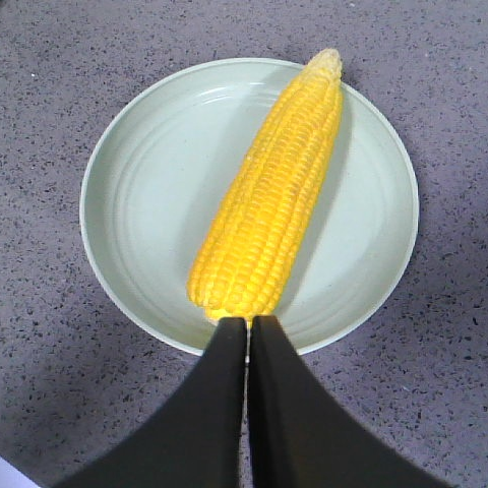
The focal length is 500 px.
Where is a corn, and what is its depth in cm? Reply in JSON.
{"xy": [242, 266], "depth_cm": 25.4}
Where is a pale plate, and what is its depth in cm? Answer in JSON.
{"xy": [165, 162], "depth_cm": 32.4}
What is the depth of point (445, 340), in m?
0.29
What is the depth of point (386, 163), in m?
0.31
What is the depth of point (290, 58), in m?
0.37
